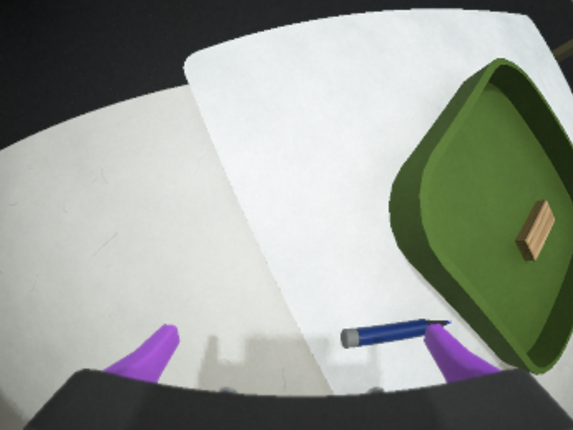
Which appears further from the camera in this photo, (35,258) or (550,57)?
(550,57)

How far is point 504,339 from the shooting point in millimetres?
185

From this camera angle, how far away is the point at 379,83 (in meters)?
0.233

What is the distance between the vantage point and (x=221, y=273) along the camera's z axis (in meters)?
0.200

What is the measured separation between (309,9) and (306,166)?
1261 mm

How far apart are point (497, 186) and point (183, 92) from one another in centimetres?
29.9

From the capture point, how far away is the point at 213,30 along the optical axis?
102.5cm

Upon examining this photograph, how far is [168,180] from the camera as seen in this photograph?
0.201 meters

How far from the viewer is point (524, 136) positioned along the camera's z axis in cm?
25.8

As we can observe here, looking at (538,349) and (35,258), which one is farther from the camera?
(538,349)

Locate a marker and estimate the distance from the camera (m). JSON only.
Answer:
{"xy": [386, 332], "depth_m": 0.197}

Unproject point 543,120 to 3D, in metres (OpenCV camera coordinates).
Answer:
(0.294, -0.114, 0.237)

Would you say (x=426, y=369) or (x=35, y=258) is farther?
(x=426, y=369)

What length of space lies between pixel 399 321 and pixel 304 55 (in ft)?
0.765

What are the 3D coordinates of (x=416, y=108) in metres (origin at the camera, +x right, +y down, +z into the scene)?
(0.115, -0.097, 0.236)

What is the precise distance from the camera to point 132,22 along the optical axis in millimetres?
977

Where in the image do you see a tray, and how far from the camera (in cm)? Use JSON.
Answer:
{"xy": [494, 211], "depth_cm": 23.7}

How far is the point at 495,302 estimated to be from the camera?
0.751ft

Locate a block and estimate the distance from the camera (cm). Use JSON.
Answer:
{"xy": [535, 231], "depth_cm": 22.7}

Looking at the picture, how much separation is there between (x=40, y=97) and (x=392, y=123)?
4.546 ft
